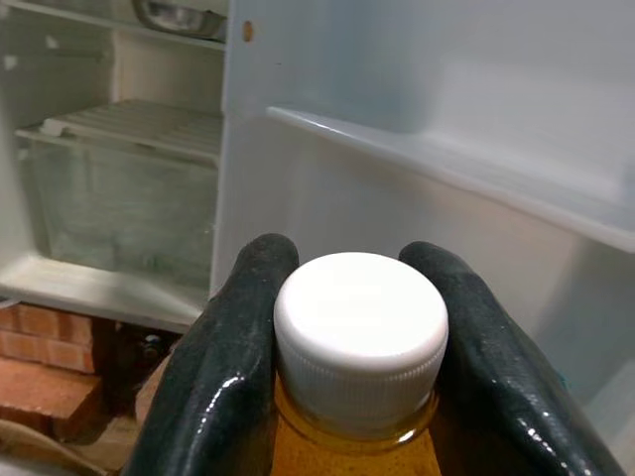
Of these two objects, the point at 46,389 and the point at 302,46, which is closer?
the point at 302,46

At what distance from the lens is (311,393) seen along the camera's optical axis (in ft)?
0.200

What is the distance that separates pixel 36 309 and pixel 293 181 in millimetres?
584

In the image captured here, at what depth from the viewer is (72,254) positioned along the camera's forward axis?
0.697 metres

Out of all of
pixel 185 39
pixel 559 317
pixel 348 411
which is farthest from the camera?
pixel 185 39

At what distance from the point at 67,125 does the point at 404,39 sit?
1.744 ft

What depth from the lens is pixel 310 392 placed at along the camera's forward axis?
61mm

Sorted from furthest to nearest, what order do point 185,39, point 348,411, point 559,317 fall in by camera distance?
point 185,39
point 559,317
point 348,411

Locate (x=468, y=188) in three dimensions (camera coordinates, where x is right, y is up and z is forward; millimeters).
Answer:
(91, 26, 243)

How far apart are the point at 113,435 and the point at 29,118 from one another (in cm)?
54.3

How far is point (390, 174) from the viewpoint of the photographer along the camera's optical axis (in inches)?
10.98

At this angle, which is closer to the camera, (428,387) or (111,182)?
(428,387)

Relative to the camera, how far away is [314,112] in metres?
0.334

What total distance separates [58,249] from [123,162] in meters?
0.222

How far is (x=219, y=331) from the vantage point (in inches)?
2.43

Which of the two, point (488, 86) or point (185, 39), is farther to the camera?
point (185, 39)

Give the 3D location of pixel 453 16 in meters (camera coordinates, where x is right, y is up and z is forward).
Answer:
(0.093, 0.149, 0.277)

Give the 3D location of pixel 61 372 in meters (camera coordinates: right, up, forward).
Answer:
(-0.458, -0.250, 0.717)

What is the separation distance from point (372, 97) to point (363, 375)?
300 mm

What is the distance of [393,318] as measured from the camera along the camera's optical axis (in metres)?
0.062

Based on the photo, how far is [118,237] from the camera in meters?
0.677

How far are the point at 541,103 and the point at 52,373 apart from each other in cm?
83.3

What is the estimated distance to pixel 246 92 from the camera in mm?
332
